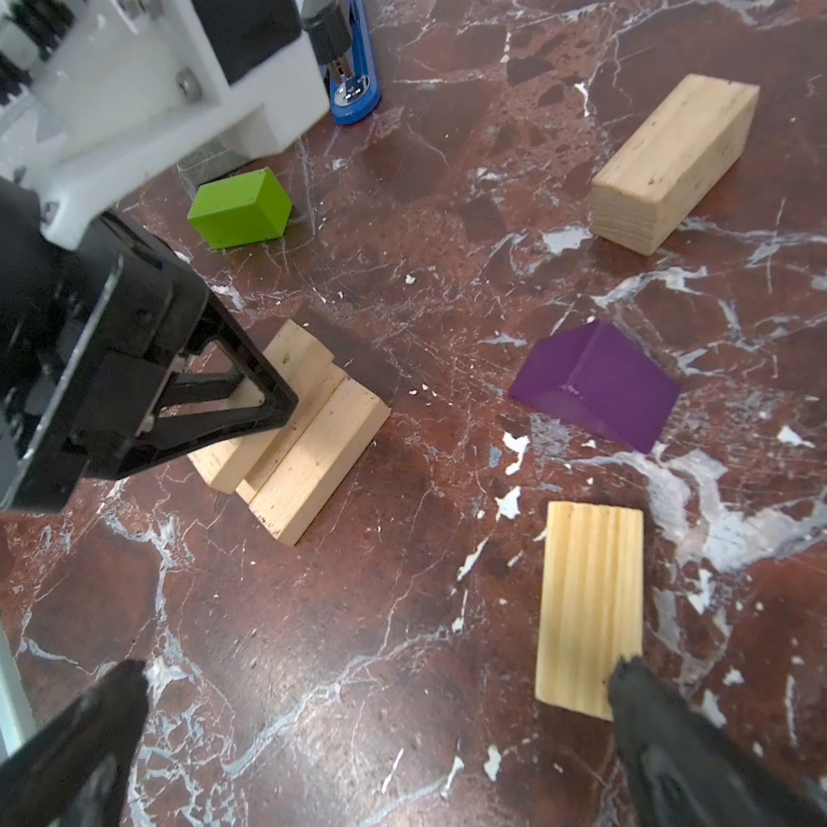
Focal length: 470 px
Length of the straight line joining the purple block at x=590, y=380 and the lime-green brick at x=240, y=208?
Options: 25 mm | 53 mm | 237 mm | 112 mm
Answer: 237 mm
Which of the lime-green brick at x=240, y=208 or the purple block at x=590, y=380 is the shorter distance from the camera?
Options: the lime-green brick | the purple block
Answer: the purple block
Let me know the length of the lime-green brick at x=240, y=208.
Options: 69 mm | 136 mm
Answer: 69 mm
